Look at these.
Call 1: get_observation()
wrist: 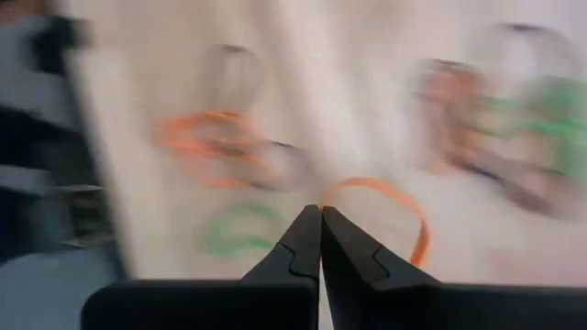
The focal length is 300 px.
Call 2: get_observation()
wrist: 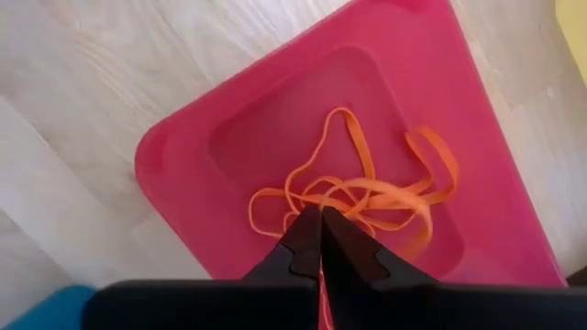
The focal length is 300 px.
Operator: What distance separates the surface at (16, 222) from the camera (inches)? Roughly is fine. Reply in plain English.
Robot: 7 inches, roughly.
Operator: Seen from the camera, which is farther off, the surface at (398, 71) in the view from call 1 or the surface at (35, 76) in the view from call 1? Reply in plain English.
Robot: Farther: the surface at (35, 76) in the view from call 1
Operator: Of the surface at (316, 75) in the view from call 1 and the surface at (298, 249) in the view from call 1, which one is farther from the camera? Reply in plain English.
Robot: Probably the surface at (316, 75) in the view from call 1.
